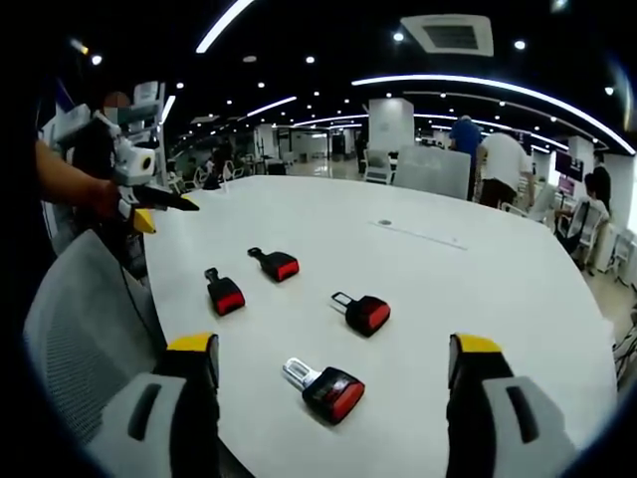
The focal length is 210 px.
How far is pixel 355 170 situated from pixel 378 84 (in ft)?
7.944

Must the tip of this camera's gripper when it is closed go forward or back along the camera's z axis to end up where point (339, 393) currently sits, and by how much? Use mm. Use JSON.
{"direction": "forward", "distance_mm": 29}

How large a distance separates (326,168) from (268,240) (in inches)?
213.29

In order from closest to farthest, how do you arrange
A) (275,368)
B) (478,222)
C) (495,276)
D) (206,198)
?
(275,368)
(495,276)
(478,222)
(206,198)

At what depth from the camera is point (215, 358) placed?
3.58 inches

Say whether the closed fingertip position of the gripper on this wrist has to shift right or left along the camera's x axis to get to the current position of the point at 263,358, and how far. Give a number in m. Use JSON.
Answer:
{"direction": "left", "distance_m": 0.080}

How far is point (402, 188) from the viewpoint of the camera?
108.5cm

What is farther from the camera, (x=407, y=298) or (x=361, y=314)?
(x=407, y=298)

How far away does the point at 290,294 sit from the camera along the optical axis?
0.331 m

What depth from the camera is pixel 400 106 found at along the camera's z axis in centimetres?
409.6

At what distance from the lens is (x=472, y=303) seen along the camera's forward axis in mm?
278

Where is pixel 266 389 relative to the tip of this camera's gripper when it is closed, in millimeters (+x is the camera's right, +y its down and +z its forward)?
(-68, 94, 54)

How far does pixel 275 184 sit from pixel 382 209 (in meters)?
0.803

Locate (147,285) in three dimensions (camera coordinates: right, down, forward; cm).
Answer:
(-39.7, 9.0, 33.5)

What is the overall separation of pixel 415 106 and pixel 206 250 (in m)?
6.653

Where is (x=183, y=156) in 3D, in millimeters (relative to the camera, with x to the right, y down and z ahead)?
(-4246, -2613, 4793)

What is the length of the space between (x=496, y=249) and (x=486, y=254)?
6.6 cm

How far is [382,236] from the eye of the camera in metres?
0.522

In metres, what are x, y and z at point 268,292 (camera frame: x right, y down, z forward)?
(-0.097, 0.079, 0.335)

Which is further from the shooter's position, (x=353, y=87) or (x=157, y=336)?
(x=353, y=87)

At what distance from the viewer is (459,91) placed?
324.4 cm

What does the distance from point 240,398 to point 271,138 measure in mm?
6704

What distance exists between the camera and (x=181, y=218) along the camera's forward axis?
0.767 m

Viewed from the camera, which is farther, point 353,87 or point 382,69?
point 353,87

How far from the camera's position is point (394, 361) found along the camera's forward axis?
208 millimetres

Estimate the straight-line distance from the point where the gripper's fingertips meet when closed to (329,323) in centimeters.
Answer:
15.5

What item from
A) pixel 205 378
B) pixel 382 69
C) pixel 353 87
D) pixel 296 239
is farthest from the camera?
pixel 353 87
